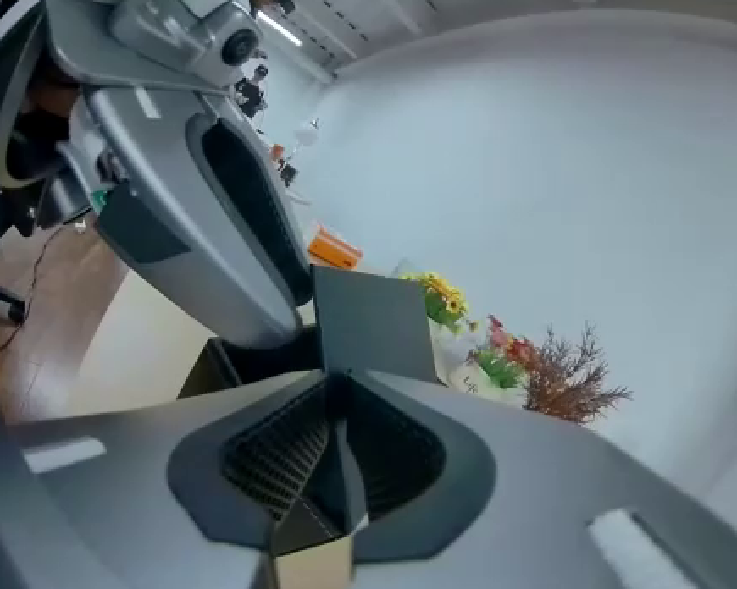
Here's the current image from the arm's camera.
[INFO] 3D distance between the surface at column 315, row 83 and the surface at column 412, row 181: 143 in
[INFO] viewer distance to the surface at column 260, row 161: 4 in
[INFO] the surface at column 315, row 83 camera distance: 133 in
